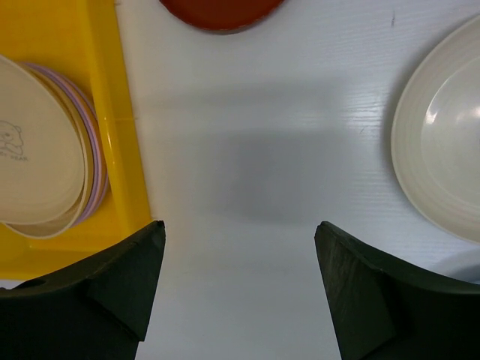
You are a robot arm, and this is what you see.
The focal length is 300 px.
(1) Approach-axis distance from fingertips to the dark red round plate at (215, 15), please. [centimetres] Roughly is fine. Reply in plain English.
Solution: To be level with the dark red round plate at (215, 15), the gripper must still advance 23 centimetres.
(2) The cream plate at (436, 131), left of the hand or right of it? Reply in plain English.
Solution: In this image, the cream plate at (436, 131) sits on the gripper's right.
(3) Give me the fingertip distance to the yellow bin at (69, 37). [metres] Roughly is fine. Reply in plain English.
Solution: Right now, the yellow bin at (69, 37) is 0.34 metres from the gripper tips.
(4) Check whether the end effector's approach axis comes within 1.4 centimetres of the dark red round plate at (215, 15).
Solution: No.
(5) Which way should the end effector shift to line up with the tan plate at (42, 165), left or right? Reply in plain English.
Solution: Horizontally, the tan plate at (42, 165) is offset from the gripper to the left.
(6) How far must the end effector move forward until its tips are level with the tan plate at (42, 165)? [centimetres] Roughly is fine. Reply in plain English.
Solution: Along the gripper's pointing direction, the tan plate at (42, 165) lies ahead of the fingertips by 15 centimetres.
